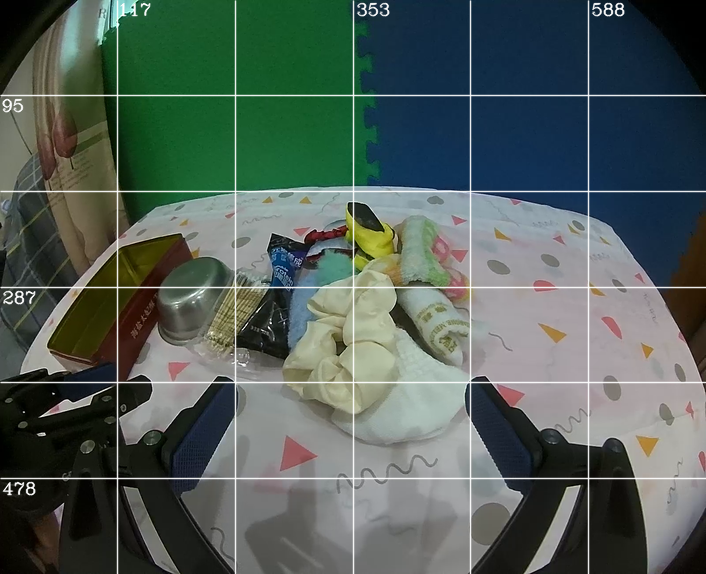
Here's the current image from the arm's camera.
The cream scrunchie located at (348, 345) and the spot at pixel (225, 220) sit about 40.9 cm from each other.
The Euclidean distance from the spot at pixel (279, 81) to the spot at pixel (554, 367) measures 62.6 cm.
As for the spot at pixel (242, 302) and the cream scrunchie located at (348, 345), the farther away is the spot at pixel (242, 302).
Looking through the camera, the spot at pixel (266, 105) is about 43.3 cm away.
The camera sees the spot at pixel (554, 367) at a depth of 19.5 cm.
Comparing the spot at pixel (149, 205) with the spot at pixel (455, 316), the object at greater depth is the spot at pixel (149, 205).
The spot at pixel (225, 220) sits 46.1 cm from the camera.
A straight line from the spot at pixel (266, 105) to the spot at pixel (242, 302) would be 43.8 cm long.
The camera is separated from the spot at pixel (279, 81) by 39.5 cm.
